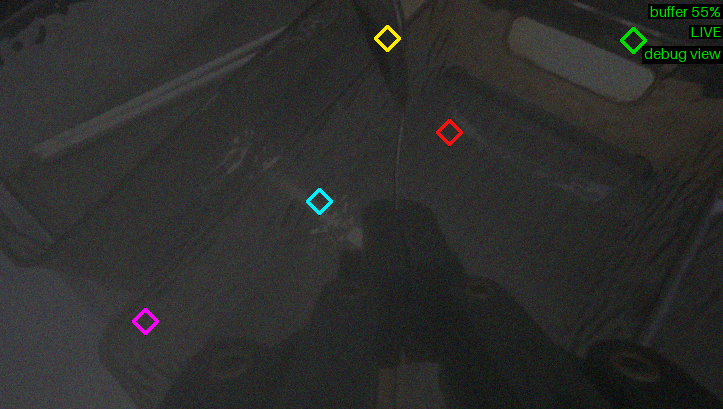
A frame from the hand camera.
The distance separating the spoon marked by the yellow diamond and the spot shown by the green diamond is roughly 161 millimeters.
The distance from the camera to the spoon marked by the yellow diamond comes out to 93 millimeters.
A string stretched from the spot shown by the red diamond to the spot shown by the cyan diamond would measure 100 millimeters.
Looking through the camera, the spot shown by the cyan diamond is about 225 millimeters away.
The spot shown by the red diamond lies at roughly 250 millimeters from the camera.
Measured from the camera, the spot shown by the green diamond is 182 millimeters away.
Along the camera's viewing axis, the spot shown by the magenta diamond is 151 millimeters out.
